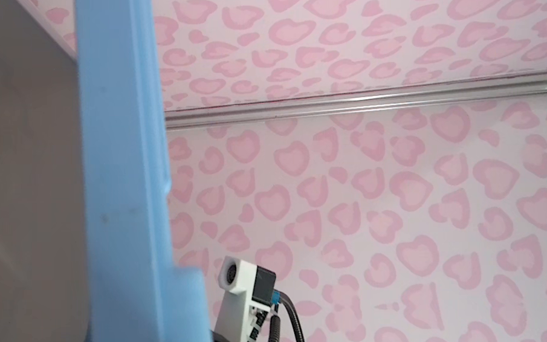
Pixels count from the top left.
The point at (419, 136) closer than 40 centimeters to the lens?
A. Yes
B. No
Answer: B
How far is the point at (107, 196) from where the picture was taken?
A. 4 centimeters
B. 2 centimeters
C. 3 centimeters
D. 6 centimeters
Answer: D
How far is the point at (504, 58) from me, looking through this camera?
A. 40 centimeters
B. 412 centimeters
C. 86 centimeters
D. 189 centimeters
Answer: C
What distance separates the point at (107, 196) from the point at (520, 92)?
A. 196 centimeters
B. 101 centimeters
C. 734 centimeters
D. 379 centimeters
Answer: B
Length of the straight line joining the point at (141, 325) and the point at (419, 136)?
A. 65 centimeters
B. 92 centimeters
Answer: B
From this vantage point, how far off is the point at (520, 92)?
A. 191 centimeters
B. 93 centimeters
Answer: B
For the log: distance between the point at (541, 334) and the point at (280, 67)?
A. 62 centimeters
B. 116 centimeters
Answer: A
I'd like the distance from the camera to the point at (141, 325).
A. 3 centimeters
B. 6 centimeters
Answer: B
